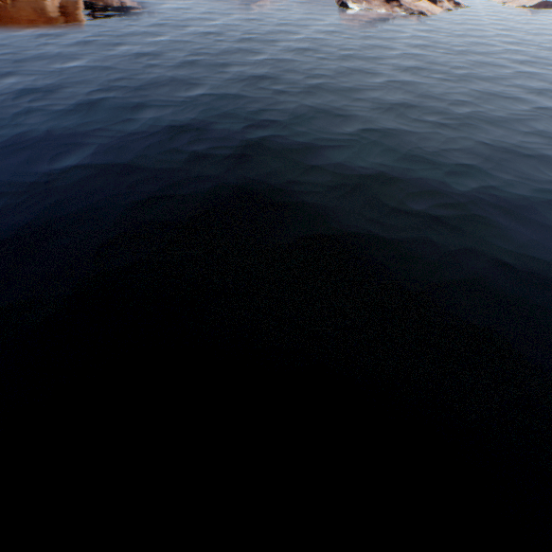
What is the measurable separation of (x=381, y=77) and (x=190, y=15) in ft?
176

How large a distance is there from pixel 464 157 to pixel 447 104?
15.6 meters

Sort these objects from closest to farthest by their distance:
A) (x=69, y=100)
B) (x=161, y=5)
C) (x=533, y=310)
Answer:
(x=533, y=310)
(x=69, y=100)
(x=161, y=5)

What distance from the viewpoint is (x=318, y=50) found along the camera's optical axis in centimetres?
5632

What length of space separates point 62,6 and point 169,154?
256ft

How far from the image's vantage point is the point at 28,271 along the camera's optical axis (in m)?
16.9

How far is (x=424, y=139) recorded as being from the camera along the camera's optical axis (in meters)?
32.7

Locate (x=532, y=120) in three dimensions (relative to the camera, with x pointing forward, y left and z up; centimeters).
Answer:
(3884, -3223, 1959)

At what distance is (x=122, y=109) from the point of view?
32.7 meters

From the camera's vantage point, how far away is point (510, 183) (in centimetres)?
2765

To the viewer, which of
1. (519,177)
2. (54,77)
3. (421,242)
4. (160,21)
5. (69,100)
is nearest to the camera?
(421,242)

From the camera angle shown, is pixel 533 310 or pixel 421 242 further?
pixel 421 242

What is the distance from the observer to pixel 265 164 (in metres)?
26.9

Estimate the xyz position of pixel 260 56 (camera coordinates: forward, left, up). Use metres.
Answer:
(51.06, 2.63, 37.11)

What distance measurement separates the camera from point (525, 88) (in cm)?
4834

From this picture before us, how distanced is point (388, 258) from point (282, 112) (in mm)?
24456

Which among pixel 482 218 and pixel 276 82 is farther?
pixel 276 82

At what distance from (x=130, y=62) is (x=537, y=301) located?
55614 mm

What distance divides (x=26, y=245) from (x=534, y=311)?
3035cm

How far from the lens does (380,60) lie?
54582 mm

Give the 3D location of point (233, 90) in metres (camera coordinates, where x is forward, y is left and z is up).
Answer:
(38.96, 5.55, 23.98)

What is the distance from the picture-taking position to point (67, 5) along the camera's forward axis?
231 feet

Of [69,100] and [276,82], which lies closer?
[69,100]
